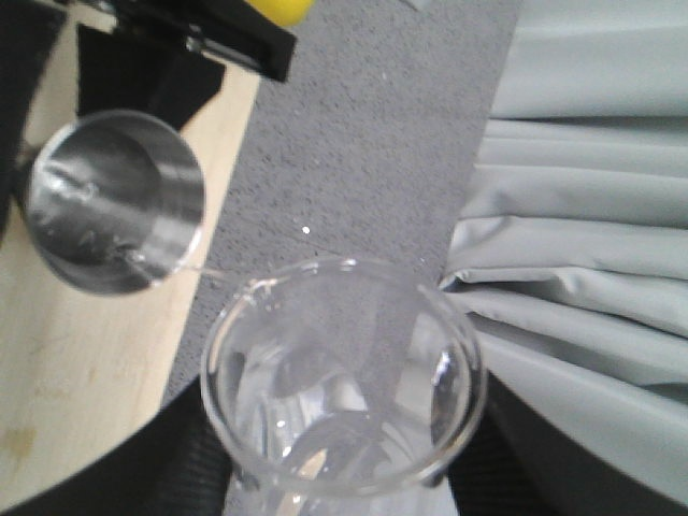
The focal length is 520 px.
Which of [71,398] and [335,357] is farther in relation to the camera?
[71,398]

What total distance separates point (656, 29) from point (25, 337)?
0.58 metres

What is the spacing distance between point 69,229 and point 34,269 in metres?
0.12

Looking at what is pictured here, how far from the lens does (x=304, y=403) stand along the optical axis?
11.9 centimetres

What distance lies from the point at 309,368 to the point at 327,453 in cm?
2.1

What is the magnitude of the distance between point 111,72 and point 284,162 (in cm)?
21.5

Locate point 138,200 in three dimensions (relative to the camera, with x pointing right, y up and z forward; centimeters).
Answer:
(-6.0, 1.3, 15.0)

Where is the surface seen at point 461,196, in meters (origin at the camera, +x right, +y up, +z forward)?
(0.127, 0.057, 0.590)

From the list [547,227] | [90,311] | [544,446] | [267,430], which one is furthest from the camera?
[547,227]

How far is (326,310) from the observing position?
0.360 ft

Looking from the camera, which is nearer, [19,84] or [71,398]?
[19,84]

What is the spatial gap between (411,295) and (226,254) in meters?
0.26

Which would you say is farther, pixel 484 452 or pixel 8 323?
pixel 8 323

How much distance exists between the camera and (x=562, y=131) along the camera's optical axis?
0.56 meters

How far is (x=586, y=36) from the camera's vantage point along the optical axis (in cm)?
55.6

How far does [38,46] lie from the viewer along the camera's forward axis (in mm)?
120

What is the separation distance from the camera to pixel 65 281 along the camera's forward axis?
0.401 feet

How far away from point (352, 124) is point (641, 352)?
309 millimetres

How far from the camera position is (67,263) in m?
0.13

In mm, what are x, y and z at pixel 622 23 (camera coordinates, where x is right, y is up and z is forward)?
(279, 228, 540)

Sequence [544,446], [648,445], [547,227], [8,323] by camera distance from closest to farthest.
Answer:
[544,446], [8,323], [648,445], [547,227]

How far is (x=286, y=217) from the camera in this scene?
38.6cm

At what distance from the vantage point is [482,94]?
577 mm
